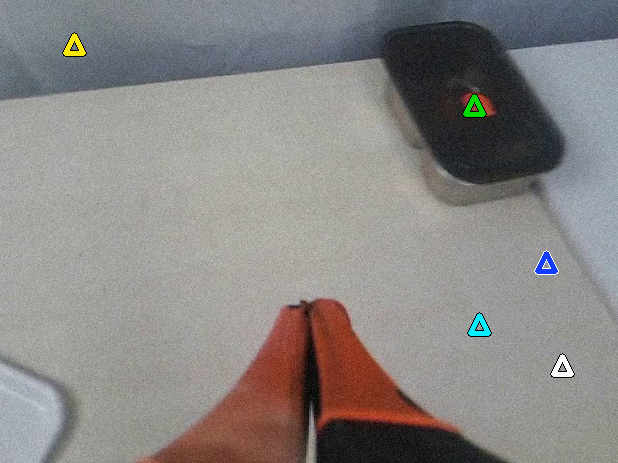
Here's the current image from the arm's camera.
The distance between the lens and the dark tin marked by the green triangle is 56.4 centimeters.
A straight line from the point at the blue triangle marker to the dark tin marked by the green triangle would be 19.6 centimeters long.
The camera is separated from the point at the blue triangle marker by 52.5 centimeters.
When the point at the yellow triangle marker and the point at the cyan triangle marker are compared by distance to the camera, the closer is the point at the cyan triangle marker.
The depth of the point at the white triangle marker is 46.6 centimeters.
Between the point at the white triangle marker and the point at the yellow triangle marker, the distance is 67.6 centimeters.
